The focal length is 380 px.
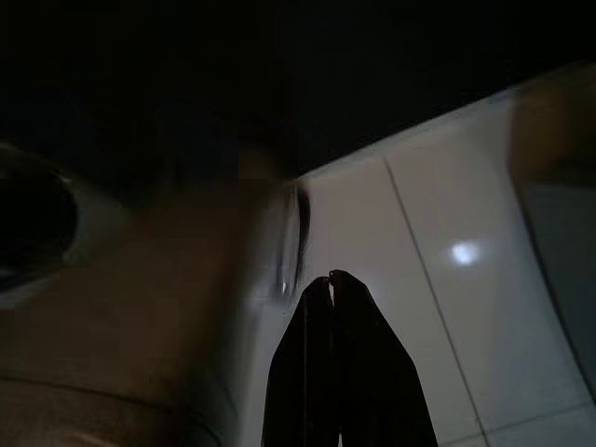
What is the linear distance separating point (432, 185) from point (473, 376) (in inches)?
12.94

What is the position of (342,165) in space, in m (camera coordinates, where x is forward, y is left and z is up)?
(0.599, -0.066, 0.086)

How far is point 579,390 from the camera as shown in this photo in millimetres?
620

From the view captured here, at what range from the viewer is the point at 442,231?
60.8 cm

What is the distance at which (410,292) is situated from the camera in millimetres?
623

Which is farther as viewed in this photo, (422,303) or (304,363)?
(422,303)

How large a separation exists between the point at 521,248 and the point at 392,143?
0.268m

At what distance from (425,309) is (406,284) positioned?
0.053 meters

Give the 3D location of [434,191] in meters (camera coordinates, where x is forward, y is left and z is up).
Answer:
(0.600, -0.212, 0.044)

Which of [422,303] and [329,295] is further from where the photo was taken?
[422,303]

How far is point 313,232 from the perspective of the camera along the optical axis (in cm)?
61.3

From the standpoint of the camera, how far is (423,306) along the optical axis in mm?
625

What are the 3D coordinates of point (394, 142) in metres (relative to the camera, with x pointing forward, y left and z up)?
(0.590, -0.146, 0.119)

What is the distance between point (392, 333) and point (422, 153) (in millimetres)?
557

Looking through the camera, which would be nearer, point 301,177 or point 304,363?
point 304,363

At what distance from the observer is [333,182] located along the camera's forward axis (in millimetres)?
604

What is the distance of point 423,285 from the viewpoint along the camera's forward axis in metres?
0.620

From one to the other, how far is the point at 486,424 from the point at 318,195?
0.485 meters

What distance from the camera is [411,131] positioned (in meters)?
0.586

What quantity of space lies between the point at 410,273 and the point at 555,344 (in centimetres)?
26.1

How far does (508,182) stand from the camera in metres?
0.606
